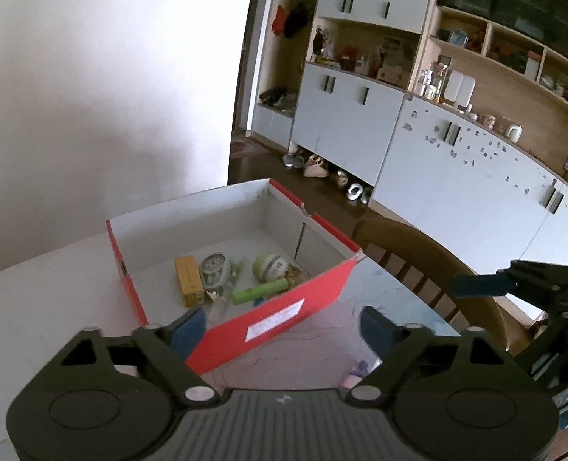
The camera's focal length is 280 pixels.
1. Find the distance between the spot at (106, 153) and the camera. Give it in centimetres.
88
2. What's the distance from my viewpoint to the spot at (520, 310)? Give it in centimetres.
140
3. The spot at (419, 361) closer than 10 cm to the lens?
Yep.
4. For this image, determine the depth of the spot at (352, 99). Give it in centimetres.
193
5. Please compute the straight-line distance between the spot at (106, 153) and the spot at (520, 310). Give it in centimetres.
253
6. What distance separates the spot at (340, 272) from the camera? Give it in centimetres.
34
